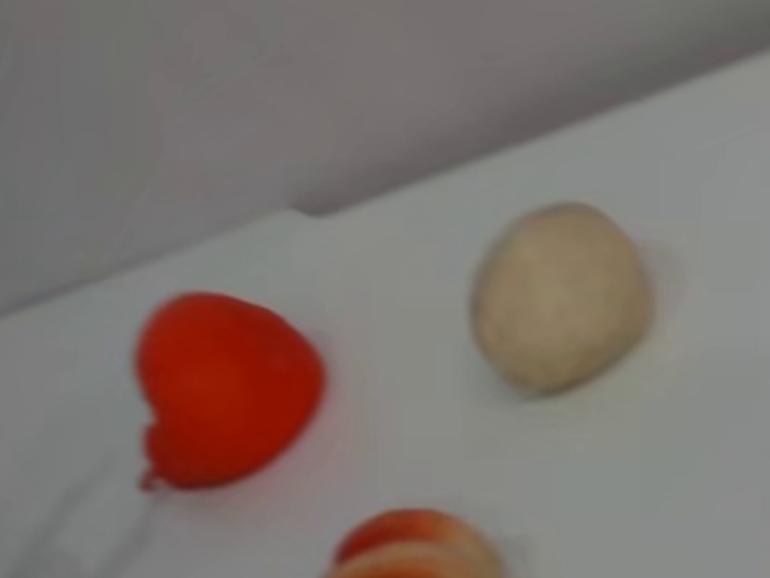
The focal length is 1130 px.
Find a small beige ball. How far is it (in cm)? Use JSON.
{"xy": [562, 295], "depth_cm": 34.6}
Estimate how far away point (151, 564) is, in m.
0.460
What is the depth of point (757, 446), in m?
0.301
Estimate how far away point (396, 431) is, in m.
0.414
